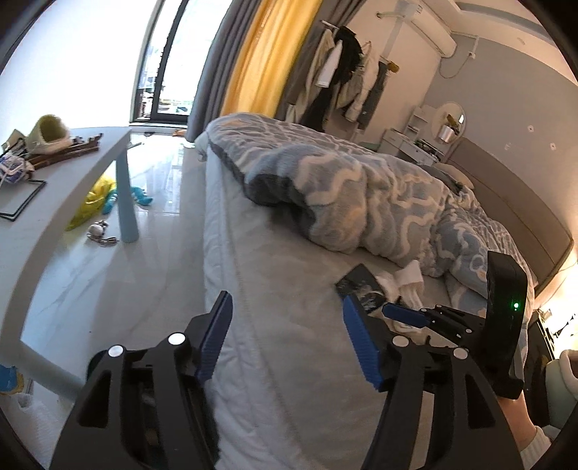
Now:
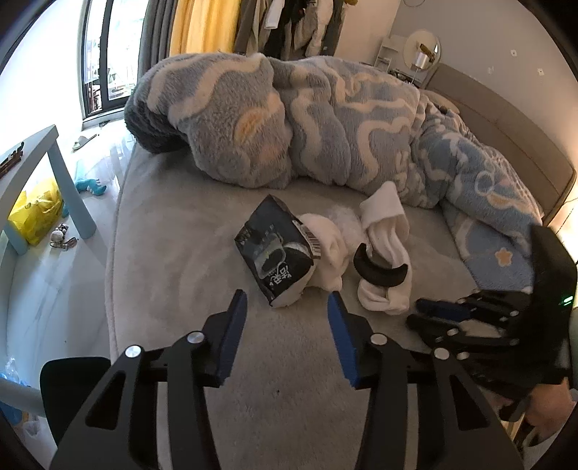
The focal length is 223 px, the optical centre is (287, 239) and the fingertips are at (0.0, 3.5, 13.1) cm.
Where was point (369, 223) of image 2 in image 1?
[401, 284]
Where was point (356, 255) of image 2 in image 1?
[395, 302]
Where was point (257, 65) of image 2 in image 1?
[360, 175]
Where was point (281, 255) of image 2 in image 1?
[371, 296]
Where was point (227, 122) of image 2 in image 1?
[343, 213]
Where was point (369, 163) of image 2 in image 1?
[405, 246]
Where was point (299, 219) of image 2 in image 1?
[375, 279]
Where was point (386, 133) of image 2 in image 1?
[418, 226]
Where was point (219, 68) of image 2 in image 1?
[343, 174]
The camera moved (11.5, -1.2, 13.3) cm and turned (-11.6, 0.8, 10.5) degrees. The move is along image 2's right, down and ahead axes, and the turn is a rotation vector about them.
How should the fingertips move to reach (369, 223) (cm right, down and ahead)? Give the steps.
Match in image 1: (401, 284)
Lens distortion: too large to triangulate
Depth by eye ≈ 22.9 cm
Right of the camera ≈ 8.8 cm
Down from the camera ≈ -1.8 cm
Offset = (right, down, depth) - fingertips = (8.8, -1.8, 22.9) - (0.0, 3.5, 13.1) = (8.8, -5.3, 9.8) cm
Between the fingers? no
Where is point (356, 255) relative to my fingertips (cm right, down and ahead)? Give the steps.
Match in image 1: (395, 302)
Lens distortion: too large to triangulate
Depth by eye ≈ 19.1 cm
Right of the camera ≈ 6.2 cm
Down from the camera ≈ 1.4 cm
Offset = (right, down, depth) - fingertips = (6.2, 1.4, 19.1) - (0.0, 3.5, 13.1) = (6.2, -2.1, 6.0) cm
Between the fingers? no
